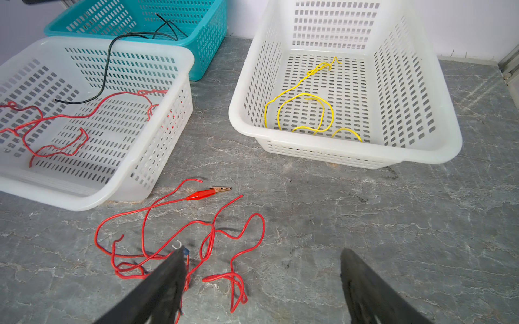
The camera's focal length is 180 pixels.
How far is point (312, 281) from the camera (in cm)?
23.1
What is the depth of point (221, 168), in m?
0.314
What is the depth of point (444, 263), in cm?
23.0
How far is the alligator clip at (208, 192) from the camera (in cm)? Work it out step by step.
Physical span ~ 6.1 cm
Edge pixels: (186, 199), (225, 187)
Span in the image = sqrt((225 - 186)**2 + (199 - 187)**2) = 41 px
Distance from the camera = focal length * physical span / span in the image = 180 * 6.1 / 41 = 26.8 cm
